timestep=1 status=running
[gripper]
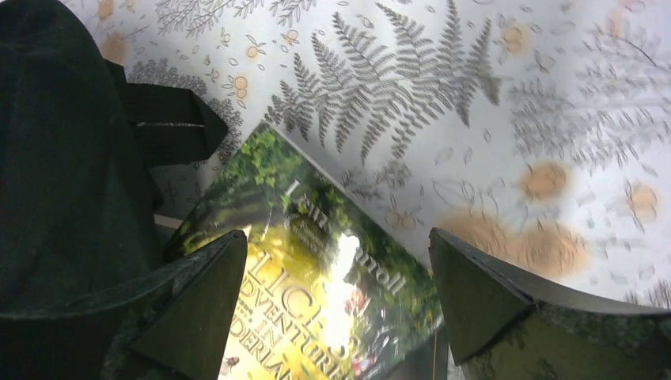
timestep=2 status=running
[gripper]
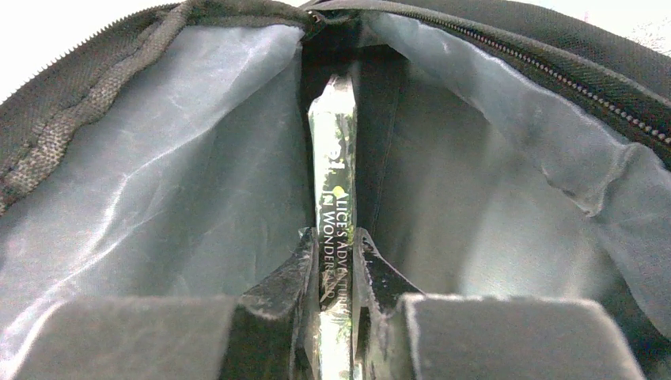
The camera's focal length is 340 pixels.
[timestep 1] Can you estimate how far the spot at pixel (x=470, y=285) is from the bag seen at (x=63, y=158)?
It comes to 179 mm.
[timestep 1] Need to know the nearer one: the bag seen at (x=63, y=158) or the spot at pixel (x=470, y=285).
The nearer one is the spot at pixel (x=470, y=285).
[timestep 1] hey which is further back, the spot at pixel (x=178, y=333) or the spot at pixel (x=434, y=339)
It would be the spot at pixel (x=434, y=339).
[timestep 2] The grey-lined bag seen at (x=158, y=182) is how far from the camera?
Maybe 124 mm.
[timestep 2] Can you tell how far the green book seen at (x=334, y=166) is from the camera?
Roughly 106 mm.
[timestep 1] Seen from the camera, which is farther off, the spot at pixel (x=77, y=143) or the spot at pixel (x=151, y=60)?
The spot at pixel (x=151, y=60) lies farther out.
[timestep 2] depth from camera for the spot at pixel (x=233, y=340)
Maybe 35 mm.
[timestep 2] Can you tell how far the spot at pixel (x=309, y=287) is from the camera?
84 mm from the camera.
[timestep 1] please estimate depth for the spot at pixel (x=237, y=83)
The camera is 255 mm from the spot at pixel (x=237, y=83).
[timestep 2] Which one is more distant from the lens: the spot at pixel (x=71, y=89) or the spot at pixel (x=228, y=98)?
Farther: the spot at pixel (x=228, y=98)
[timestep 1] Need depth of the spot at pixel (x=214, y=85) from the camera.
Estimated at 262 mm.
